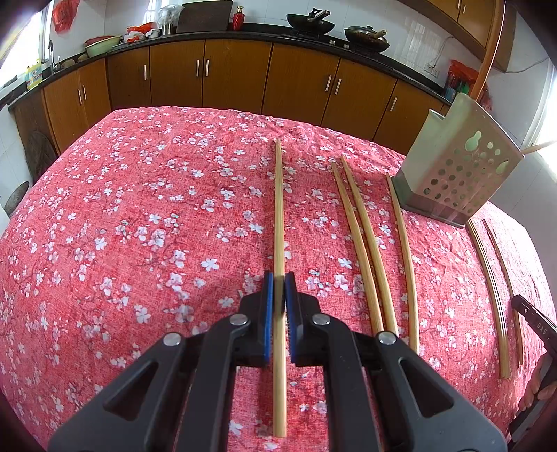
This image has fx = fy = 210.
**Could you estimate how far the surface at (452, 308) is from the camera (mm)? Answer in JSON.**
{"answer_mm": 134}

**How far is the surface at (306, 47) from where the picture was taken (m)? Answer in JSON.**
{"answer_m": 0.835}

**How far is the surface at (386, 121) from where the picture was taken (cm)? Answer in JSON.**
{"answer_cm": 113.5}

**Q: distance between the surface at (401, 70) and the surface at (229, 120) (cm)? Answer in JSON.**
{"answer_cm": 187.1}

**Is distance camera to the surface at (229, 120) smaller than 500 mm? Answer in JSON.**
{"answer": true}

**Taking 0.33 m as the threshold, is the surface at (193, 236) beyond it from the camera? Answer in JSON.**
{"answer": false}

